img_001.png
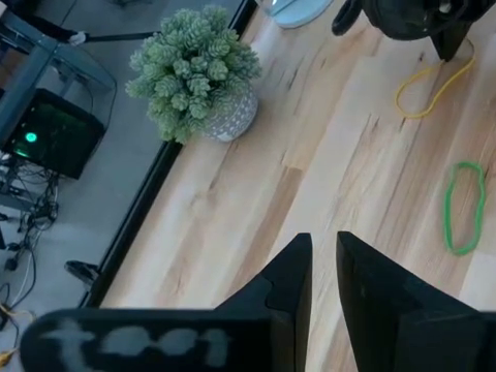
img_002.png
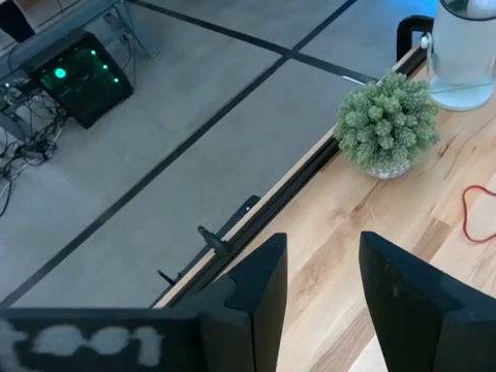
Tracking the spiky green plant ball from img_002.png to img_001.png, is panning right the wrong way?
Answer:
yes
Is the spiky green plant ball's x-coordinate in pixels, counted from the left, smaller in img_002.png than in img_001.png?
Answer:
no
